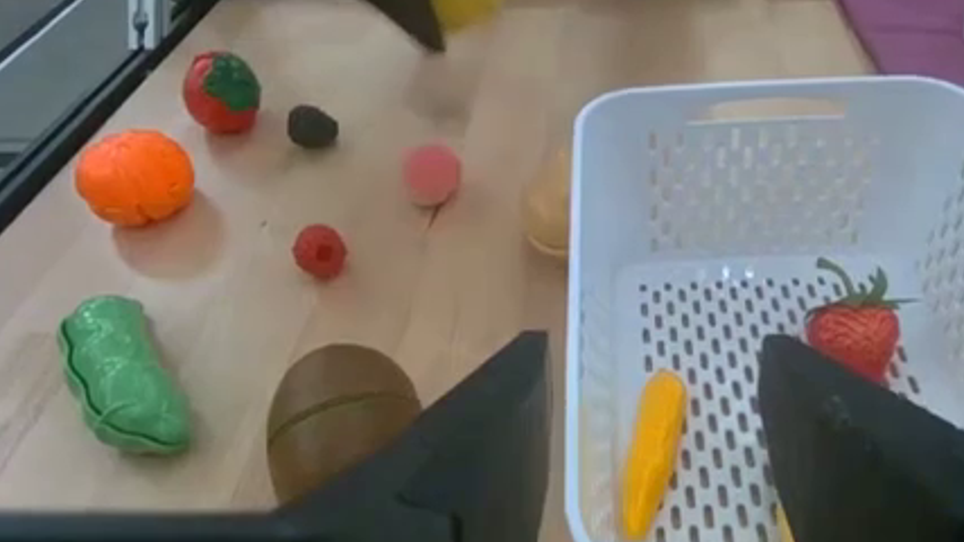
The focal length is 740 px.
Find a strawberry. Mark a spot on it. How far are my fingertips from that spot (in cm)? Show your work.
Where the fingertips would meet: at (661, 385), depth: about 10.9 cm
Strawberry: at (854, 330), depth: about 26.9 cm
Forward = object depth - fingertip depth = 26.9 - 10.9 = 16.0 cm
Right of the fingertips: about 8.6 cm
Down from the fingertips: about 0.7 cm
Total distance = sqrt(forward^2 + right^2 + down^2) = sqrt(16.0^2 + 8.6^2 + 0.7^2) = 18.2 cm
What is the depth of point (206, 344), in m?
0.322
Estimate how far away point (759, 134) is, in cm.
29.8
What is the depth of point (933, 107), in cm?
28.3
